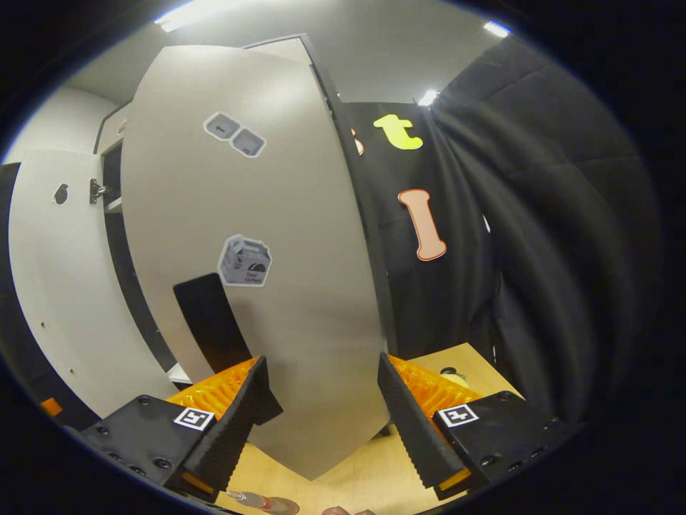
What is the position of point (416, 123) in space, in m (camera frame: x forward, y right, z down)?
(0.887, 0.372, -0.733)

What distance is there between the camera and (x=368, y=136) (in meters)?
0.831

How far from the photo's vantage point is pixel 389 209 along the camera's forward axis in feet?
2.599

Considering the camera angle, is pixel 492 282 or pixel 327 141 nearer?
pixel 327 141

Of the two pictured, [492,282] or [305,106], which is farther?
[492,282]

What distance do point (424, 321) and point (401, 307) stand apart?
0.129 meters

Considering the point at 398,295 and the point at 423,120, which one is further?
the point at 423,120

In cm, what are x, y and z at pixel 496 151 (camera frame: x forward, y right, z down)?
(63.0, 59.2, -45.0)

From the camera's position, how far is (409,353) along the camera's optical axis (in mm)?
807

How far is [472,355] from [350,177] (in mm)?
836

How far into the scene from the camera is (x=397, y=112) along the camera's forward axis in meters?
0.885

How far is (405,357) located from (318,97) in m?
0.937

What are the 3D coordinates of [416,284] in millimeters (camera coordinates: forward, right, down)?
(799, 270, 109)

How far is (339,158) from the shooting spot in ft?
0.805

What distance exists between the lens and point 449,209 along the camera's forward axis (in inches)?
33.46

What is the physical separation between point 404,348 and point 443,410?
2.712 ft

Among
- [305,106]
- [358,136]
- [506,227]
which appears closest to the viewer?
[305,106]

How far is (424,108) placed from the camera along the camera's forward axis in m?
0.914

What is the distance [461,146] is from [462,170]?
0.424ft

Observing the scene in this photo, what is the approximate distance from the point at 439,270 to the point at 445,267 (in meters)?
0.034

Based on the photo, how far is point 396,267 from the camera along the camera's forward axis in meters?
0.779

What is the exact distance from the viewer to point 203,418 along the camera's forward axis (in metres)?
0.054

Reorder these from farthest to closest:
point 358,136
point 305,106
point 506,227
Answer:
point 358,136 → point 506,227 → point 305,106
